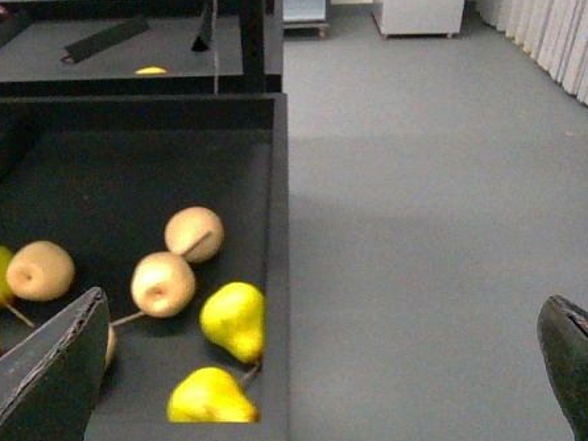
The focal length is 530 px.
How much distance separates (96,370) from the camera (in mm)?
95

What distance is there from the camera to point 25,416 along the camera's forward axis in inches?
2.90

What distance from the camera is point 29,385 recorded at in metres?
0.074

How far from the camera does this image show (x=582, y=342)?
89 millimetres

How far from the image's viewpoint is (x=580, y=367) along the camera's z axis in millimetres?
90

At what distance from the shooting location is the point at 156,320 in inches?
25.57

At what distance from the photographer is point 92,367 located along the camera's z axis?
9.3cm

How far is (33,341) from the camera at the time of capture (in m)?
0.082
